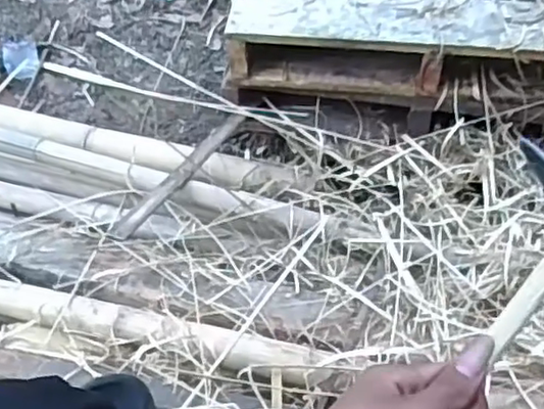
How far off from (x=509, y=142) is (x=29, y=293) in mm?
766

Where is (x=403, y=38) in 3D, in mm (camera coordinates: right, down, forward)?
(199, -250, 1033)

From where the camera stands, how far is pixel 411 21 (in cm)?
105.1

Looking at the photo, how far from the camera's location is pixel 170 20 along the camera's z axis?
1.572 m

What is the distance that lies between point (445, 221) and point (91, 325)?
0.517 metres

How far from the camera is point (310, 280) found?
3.219 feet

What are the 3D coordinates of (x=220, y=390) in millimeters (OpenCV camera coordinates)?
(-62, 224, 818)

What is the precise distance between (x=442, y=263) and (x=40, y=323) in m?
0.546

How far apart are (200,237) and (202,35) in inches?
26.55

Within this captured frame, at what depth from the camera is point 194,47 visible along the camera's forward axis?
5.024 ft

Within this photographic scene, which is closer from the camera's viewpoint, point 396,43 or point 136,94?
point 396,43

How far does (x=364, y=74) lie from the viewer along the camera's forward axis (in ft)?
3.663

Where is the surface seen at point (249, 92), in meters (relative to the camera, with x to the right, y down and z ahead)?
(-0.041, -0.205, 1.242)

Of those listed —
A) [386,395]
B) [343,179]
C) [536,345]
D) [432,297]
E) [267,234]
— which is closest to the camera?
[386,395]

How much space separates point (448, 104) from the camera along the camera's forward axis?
1.100 metres

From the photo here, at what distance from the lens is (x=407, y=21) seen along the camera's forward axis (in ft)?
3.453

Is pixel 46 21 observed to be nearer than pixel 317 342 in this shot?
No

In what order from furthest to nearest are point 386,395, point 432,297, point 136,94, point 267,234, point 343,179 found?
point 136,94 > point 343,179 > point 267,234 > point 432,297 > point 386,395

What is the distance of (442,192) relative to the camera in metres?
1.023

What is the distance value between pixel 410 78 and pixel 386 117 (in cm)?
10.3

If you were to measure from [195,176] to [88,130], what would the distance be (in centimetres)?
34.6

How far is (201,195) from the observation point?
1039mm

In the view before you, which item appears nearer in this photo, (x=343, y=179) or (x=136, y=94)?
(x=343, y=179)
